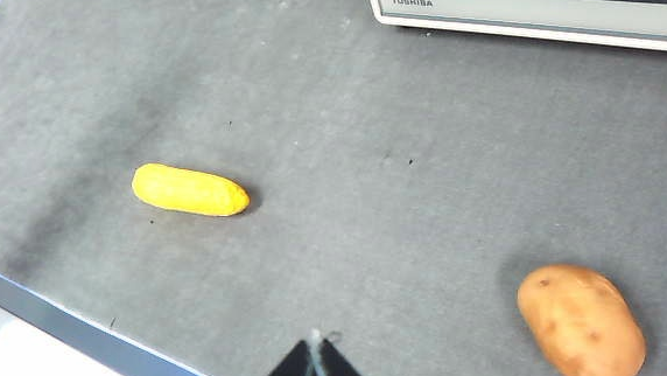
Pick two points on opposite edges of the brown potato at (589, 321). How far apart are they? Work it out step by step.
Real span ≈ 6.1 cm
Endpoints: (540, 348), (625, 302)
Span in the image = √((625 - 540)² + (348 - 302)²) = 97 px
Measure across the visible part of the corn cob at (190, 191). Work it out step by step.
Real span ≈ 4.3 cm
Endpoints: (187, 213), (195, 170)
Span in the image = √((195 - 187)² + (213 - 170)²) = 44 px
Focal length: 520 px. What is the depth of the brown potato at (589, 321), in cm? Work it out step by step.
Depth = focal length · real span / span in the image = 520 · 6.1 / 97 = 32.7 cm
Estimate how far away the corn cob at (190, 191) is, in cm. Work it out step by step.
Depth = focal length · real span / span in the image = 520 · 4.3 / 44 = 50.8 cm
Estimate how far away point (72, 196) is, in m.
0.615
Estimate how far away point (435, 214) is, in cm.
46.3
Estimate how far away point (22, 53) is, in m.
0.768
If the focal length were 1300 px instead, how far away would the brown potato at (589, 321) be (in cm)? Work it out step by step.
Depth = focal length · real span / span in the image = 1300 · 6.1 / 97 = 81.8 cm
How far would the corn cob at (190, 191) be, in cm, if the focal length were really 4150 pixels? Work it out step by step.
Depth = focal length · real span / span in the image = 4150 · 4.3 / 44 = 405.6 cm
